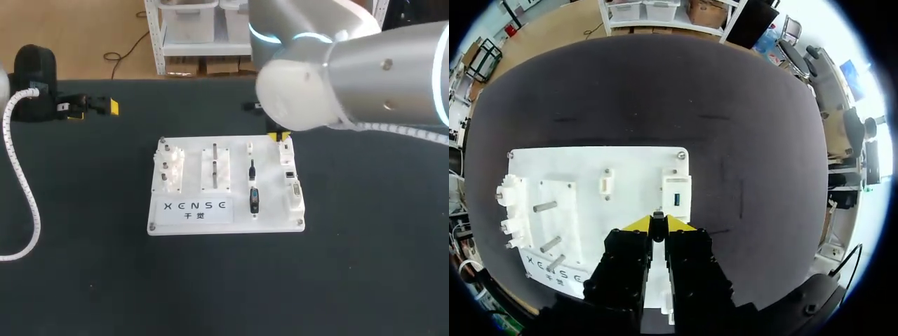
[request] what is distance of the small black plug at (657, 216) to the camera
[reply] 10.5cm
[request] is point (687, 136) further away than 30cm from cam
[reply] nope
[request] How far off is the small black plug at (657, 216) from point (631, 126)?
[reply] 11.9cm
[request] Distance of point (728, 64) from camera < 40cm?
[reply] yep
